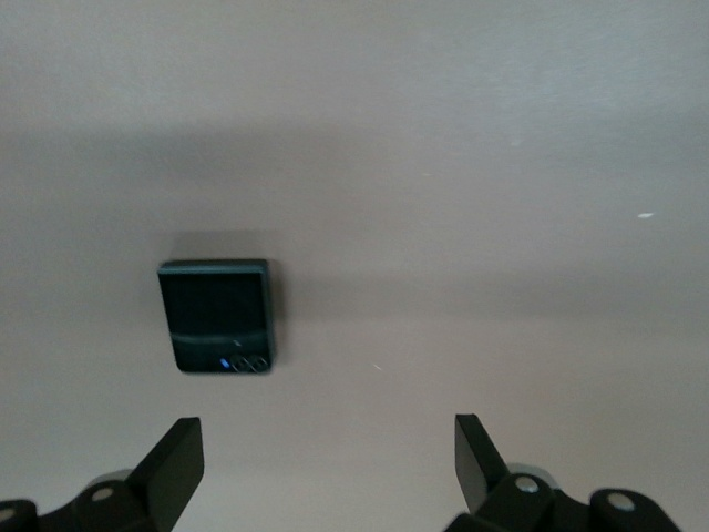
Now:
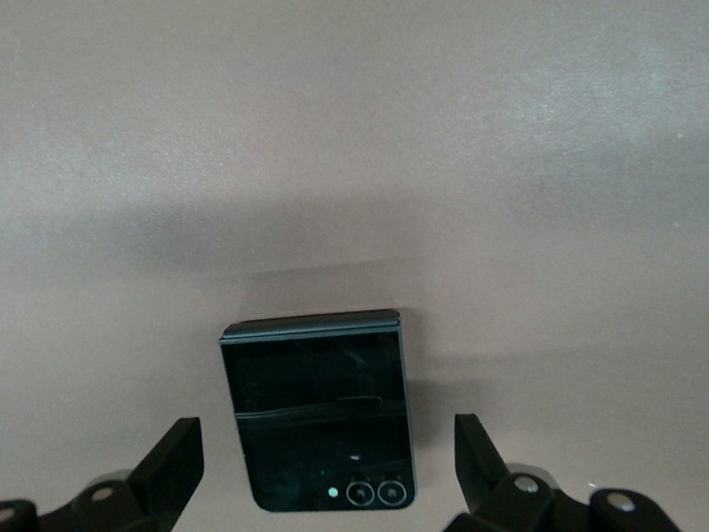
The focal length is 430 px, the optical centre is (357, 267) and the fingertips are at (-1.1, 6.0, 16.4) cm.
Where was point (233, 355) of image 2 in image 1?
[167, 281]
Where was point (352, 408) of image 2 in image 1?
[235, 314]
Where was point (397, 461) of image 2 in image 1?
[260, 345]
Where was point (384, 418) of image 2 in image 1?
[253, 320]
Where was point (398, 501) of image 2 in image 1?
[262, 370]
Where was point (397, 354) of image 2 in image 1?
[261, 285]
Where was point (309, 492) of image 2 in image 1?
[210, 362]
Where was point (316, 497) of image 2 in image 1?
[211, 363]
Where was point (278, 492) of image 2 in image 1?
[192, 362]
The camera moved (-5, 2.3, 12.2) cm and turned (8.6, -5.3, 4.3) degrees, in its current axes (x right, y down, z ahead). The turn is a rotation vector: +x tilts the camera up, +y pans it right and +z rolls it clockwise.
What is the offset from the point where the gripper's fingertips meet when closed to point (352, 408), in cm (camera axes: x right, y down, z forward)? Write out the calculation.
Same point in image 1: (235, 314)
Lens distortion: small
Without the rotation = (235, 314) rotated by (-8.6, 5.3, -4.3) degrees = (280, 387)
Parallax in x = 280 - 352 = -72 px
Pixels from centre = 280 - 357 = -77 px
Depth = (focal length * move right - pixels from centre * move ahead) / parallax = (430 * (-5) - (-77) * 12.2) / (-72) = (-2150 - (-939.4)) / (-72) = -1210.6 / (-72) = 16.8 cm
Right of the camera = (x - centre x) * depth / focal length = (352 - 357) * 16.8 / 430 = -0.2 cm
Down from the camera = (y - centre y) * depth / focal length = (408 - 267) * 16.8 / 430 = 5.5 cm
Offset = (right, down, depth) - fingertips = (-0.2, 5.5, 16.8) - (-1.1, 6.0, 16.4) = (0.9, -0.5, 0.4) cm
If I closed now, would that point be between the fingertips? yes
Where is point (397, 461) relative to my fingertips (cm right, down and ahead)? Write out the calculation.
Same point in image 1: (260, 345)
Lens distortion: small
Without the rotation = (260, 345) rotated by (-8.6, 5.3, -4.3) degrees = (307, 418)
Parallax in x = 307 - 397 = -90 px
Pixels from centre = 307 - 357 = -50 px
Depth = (focal length * move right - pixels from centre * move ahead) / parallax = (430 * (-5) - (-50) * 12.2) / (-90) = (-2150 - (-610)) / (-90) = -1540 / (-90) = 17.1 cm
Right of the camera = (x - centre x) * depth / focal length = (397 - 357) * 17.1 / 430 = 1.6 cm
Down from the camera = (y - centre y) * depth / focal length = (461 - 267) * 17.1 / 430 = 7.7 cm
Offset = (right, down, depth) - fingertips = (1.6, 7.7, 17.1) - (-1.1, 6.0, 16.4) = (2.7, 1.7, 0.7) cm
If I closed now, would that point be between the fingertips? no
